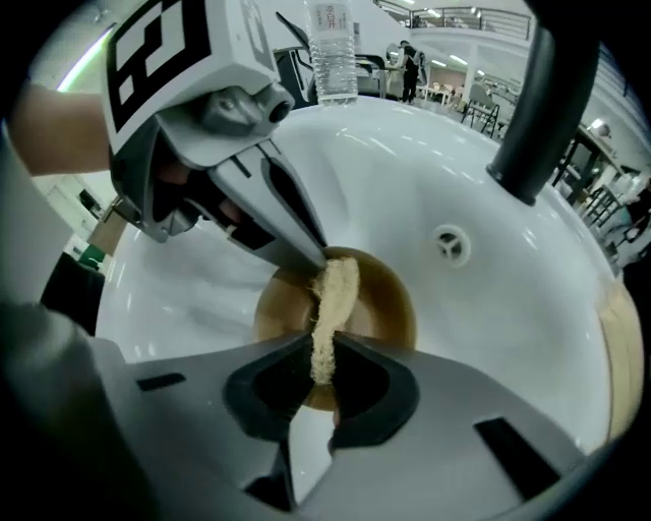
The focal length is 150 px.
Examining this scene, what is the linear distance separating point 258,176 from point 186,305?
0.216 m

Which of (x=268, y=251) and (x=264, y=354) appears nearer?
(x=264, y=354)

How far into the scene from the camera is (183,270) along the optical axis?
17.2cm

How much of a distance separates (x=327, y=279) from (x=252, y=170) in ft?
0.286

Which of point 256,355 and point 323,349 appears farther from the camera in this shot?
point 323,349

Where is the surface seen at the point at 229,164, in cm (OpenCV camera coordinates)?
(-4.7, -4.4, 6.1)

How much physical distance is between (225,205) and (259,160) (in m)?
0.036

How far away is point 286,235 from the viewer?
0.087 metres

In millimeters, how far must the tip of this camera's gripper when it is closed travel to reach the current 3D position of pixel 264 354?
47

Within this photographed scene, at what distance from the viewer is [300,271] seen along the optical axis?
0.371 feet

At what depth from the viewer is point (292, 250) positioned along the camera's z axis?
3.74 inches

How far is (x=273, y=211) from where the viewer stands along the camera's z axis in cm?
8.1

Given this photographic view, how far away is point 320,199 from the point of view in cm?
18.2

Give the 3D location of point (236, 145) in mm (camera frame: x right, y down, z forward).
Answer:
(-48, -58, 64)

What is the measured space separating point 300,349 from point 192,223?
0.370 ft

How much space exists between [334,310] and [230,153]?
0.373ft

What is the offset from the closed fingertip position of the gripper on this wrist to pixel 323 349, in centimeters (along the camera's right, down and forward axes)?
(0.6, 0.9, -1.6)

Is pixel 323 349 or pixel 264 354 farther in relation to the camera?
pixel 323 349

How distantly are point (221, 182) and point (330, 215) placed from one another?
135 mm

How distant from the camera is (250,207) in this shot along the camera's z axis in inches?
2.75

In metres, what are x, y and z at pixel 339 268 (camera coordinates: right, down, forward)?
(0.010, 0.010, 0.116)

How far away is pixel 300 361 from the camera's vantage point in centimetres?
7.9

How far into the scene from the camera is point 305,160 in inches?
6.81
